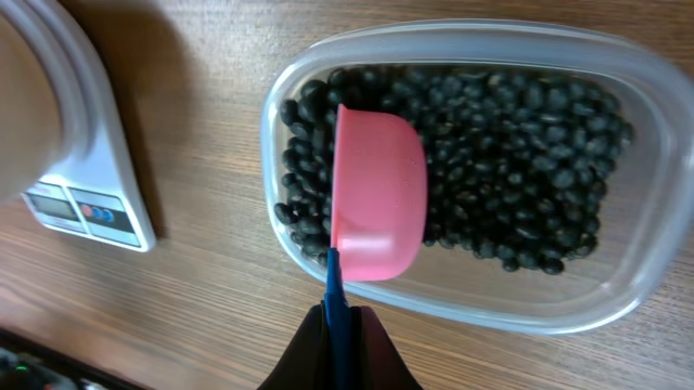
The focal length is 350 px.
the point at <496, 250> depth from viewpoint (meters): 0.171
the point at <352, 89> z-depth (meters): 0.152
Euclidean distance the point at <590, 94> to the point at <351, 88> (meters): 0.093
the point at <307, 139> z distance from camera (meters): 0.160
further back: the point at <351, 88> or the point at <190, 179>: point at <190, 179>
